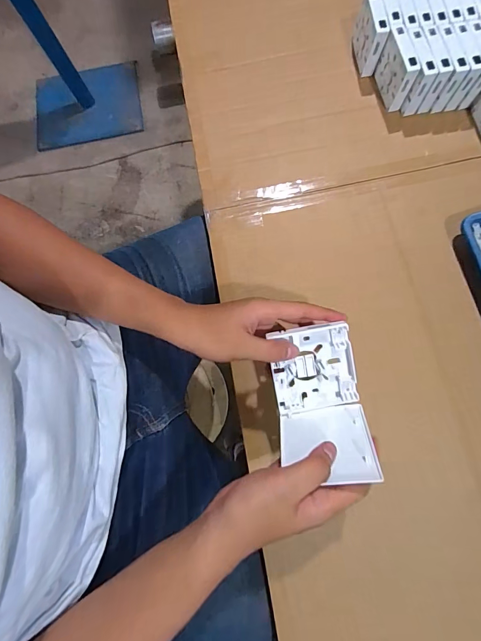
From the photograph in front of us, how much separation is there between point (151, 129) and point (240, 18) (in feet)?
2.879

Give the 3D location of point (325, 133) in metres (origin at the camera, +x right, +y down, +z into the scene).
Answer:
(0.137, -0.311, 0.531)

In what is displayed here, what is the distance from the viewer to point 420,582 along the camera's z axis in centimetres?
45.2

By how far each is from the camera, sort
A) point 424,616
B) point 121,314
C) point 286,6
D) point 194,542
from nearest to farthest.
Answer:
point 194,542
point 121,314
point 424,616
point 286,6

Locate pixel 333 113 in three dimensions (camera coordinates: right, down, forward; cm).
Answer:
(15.4, -35.2, 53.8)

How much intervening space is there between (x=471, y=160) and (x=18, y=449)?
661mm

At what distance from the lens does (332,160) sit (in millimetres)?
524

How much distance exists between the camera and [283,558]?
47.1 cm

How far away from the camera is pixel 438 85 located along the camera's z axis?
0.464 metres

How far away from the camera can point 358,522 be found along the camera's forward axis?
1.528 feet

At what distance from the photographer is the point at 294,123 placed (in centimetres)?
53.4

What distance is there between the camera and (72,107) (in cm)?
136.7

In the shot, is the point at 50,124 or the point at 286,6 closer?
the point at 286,6

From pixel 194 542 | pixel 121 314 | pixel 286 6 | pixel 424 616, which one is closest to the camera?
pixel 194 542

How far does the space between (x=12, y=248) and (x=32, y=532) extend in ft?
0.815

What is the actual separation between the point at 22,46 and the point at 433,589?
217.1 centimetres

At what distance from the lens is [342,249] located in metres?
0.501

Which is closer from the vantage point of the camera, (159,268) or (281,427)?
(281,427)

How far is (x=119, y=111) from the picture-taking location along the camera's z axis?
137.2 cm

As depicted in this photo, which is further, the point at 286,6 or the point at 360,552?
the point at 286,6

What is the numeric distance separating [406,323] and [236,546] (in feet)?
1.077

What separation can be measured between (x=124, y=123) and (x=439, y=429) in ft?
4.929

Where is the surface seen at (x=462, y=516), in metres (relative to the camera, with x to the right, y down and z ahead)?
(0.255, 0.213, 0.451)
